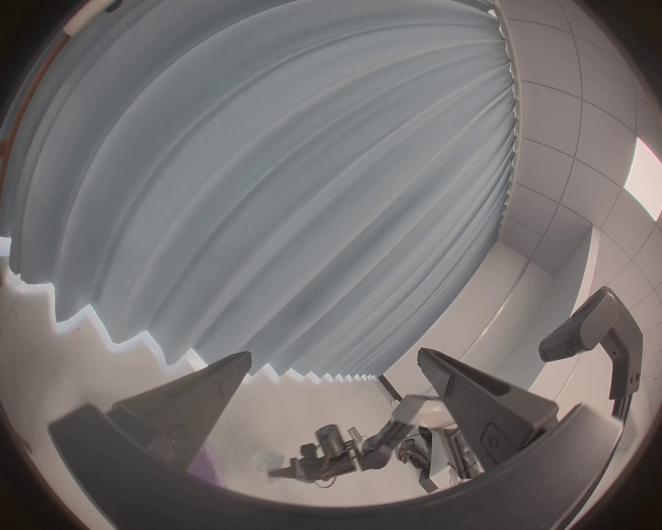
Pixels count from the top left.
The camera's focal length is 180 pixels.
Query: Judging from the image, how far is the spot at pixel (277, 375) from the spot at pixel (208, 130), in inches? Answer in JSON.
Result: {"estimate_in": 43.3}
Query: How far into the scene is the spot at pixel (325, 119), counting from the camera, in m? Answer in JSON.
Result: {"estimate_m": 0.405}
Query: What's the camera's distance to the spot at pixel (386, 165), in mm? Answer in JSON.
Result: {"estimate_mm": 543}
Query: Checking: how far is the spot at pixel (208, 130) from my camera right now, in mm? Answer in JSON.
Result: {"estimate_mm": 278}
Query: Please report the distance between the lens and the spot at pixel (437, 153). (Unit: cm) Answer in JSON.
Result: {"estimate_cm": 55.9}
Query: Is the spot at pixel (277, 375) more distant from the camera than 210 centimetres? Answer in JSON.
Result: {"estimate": false}
